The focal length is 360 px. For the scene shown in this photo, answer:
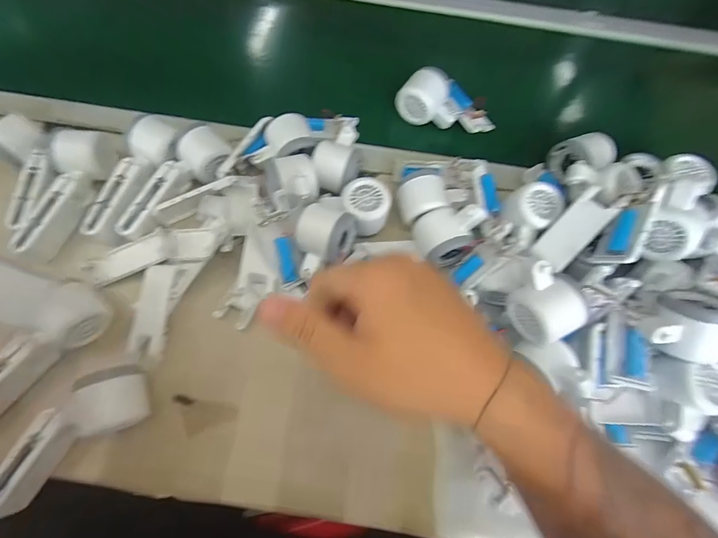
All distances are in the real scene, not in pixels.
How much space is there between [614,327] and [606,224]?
106mm

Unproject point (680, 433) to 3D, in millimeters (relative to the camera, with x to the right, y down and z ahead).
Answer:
(300, 154, 347)

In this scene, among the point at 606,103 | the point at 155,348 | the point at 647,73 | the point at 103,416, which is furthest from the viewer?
the point at 606,103

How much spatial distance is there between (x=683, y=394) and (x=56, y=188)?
2.243ft

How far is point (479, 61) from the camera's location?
104.2 cm

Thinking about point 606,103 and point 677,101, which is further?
point 606,103

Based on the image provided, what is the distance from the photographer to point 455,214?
0.406 metres

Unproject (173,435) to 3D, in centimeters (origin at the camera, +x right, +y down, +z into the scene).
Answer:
(-19.1, 17.1, 36.9)

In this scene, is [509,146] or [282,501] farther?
[509,146]

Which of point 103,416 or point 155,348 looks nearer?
point 103,416

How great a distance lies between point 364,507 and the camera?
1.156ft

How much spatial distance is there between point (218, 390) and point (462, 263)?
301mm

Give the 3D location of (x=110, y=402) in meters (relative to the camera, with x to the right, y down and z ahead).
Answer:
(-0.232, 0.124, 0.334)

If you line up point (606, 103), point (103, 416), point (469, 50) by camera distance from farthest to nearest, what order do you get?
point (606, 103) → point (469, 50) → point (103, 416)

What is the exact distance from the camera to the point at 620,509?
7.27 inches

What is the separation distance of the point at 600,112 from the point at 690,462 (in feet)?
4.408

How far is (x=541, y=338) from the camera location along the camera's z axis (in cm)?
34.5

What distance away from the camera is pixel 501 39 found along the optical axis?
0.996 meters

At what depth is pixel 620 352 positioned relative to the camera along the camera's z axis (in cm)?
36.7

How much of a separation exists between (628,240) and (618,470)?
25.5 cm

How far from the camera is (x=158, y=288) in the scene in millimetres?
396

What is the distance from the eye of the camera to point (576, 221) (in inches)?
15.50

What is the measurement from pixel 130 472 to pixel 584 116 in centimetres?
167.0
